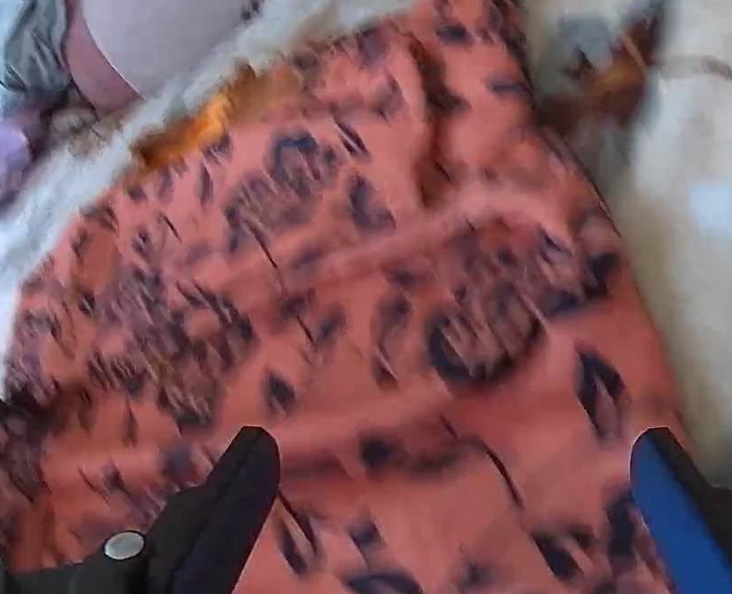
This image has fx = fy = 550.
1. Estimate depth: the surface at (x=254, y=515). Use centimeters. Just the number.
9.7
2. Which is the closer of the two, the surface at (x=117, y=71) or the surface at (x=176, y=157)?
surface at (x=176, y=157)
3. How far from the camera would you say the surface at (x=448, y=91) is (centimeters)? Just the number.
24.8
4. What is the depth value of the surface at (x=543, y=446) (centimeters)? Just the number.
14.6
